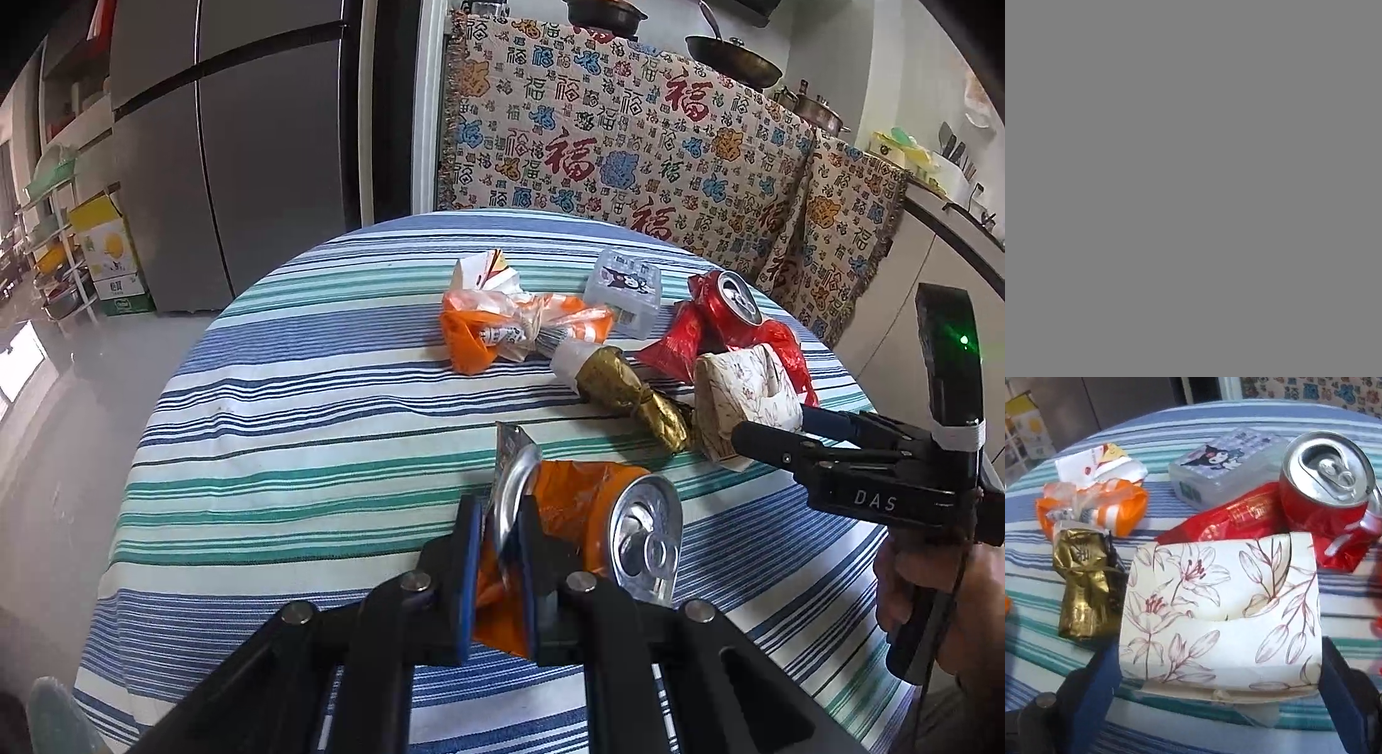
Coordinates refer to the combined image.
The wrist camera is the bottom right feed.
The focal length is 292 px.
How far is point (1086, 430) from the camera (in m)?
1.084
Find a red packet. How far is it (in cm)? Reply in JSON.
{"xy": [1233, 521], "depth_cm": 16.6}
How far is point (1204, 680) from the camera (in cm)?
10.1
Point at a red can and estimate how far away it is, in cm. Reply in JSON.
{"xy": [1328, 497], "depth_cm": 13.6}
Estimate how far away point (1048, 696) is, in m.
0.069
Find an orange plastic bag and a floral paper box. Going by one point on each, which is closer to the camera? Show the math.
Orange plastic bag: pixel (1096, 507), depth ≈ 19.2 cm
Floral paper box: pixel (1218, 611), depth ≈ 11.2 cm
Depths: 11.2 < 19.2
Closer to the camera: floral paper box
